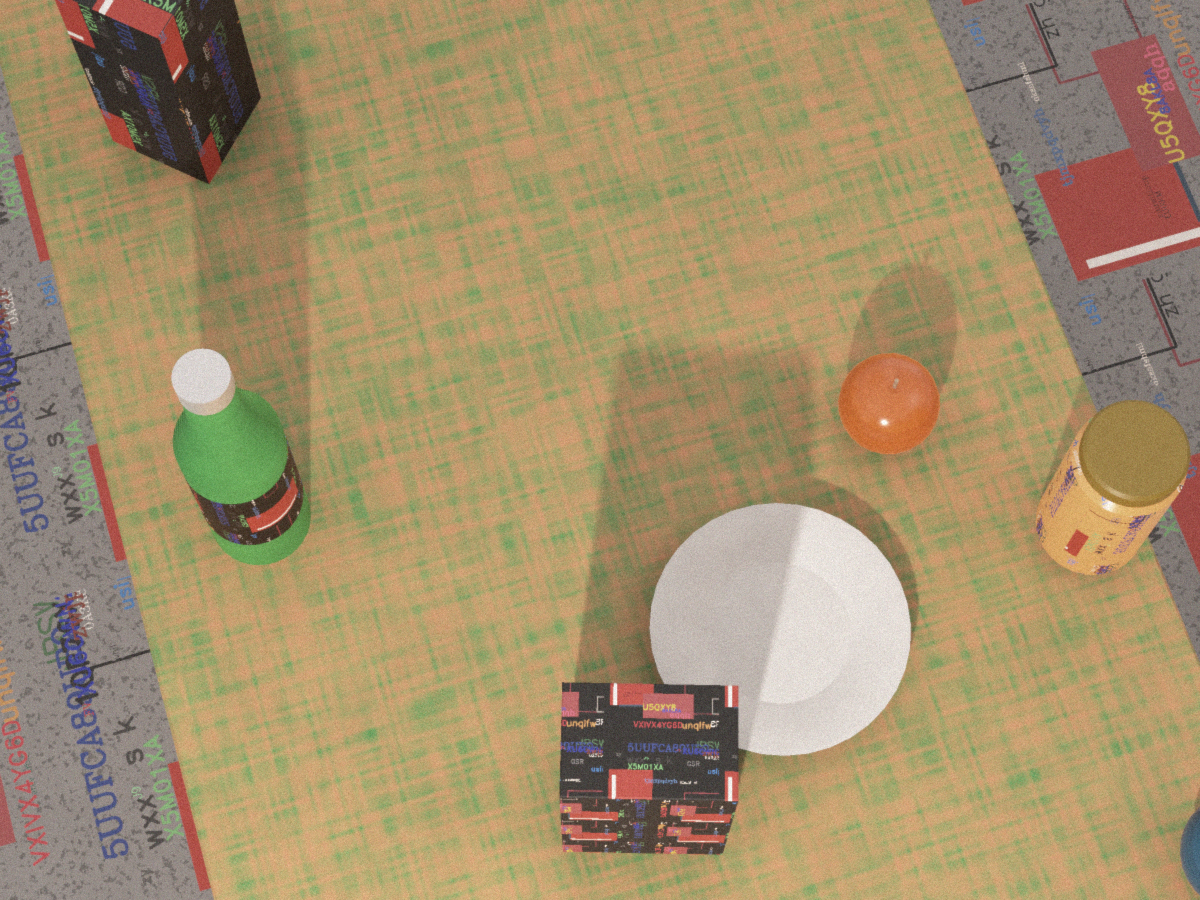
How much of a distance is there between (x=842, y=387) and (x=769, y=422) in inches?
2.15

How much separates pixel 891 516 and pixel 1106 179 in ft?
3.420

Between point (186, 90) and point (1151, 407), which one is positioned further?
point (186, 90)

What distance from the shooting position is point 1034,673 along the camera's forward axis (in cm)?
138.6

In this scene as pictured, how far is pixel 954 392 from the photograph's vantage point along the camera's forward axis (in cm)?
144.6

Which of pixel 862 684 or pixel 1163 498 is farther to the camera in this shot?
pixel 862 684

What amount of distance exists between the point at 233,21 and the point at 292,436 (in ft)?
0.824

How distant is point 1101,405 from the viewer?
7.468 ft

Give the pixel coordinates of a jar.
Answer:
(1113, 486)

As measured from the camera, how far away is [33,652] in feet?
7.185

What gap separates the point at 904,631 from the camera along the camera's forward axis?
137.8 centimetres

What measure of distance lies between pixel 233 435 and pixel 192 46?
261 millimetres

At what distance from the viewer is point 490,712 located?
4.519 ft

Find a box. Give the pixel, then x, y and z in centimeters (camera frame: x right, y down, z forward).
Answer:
[648, 767], at (2.5, 16.2, 120.8)

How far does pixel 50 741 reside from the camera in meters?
2.162

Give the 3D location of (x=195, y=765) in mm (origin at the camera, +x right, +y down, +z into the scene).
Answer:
(-234, 183, 1366)

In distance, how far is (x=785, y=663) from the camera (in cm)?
138.4

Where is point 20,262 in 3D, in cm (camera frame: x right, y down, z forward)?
(-57.0, -18.4, 232.3)

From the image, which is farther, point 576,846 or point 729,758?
point 576,846
